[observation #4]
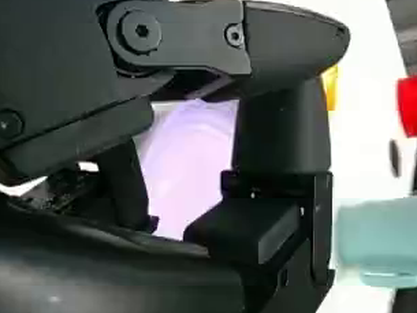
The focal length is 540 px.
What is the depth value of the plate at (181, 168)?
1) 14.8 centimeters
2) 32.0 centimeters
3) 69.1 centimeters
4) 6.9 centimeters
2
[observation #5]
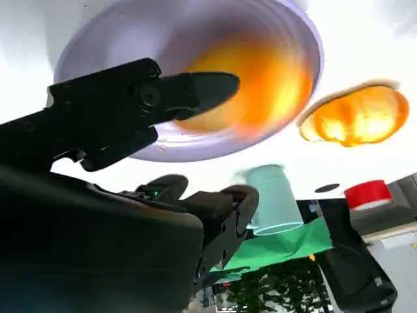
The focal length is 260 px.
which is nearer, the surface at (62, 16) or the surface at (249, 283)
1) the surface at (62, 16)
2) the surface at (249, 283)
1
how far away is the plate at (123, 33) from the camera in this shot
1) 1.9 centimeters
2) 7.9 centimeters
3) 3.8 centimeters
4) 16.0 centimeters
4
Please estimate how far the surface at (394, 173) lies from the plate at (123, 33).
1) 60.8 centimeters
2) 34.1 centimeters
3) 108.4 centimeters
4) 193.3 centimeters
1
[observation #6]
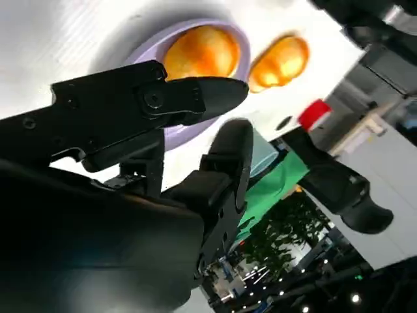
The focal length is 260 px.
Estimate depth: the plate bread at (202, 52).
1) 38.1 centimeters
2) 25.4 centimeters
2
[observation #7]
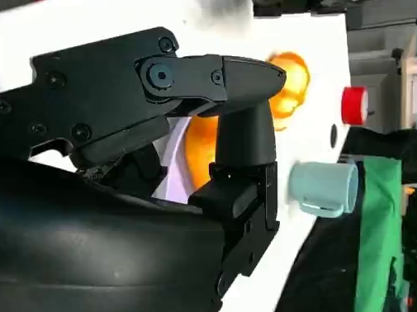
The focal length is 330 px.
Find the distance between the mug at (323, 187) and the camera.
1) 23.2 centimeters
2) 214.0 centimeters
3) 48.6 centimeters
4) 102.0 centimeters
3
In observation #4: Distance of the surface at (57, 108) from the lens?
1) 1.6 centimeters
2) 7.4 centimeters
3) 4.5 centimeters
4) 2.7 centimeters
2
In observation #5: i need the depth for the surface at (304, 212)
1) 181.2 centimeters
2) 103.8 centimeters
2
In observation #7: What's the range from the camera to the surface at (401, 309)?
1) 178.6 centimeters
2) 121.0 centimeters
2
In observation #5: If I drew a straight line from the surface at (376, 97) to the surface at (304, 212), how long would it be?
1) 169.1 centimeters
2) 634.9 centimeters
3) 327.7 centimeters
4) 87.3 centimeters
4
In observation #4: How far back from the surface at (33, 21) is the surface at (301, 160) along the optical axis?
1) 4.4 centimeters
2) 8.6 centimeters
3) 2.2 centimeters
1
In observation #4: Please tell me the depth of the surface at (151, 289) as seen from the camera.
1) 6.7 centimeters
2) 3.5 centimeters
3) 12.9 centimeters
1
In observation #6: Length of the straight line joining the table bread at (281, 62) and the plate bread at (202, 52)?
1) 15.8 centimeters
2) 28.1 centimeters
1
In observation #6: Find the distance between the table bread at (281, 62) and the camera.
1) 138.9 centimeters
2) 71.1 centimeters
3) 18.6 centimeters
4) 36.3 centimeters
4
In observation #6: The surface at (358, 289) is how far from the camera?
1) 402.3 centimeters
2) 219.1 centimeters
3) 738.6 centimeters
1
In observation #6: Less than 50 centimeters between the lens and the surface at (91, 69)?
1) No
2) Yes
2
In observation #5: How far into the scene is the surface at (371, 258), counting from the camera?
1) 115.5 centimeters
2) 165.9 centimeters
1
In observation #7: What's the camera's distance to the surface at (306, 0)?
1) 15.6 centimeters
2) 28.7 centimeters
2
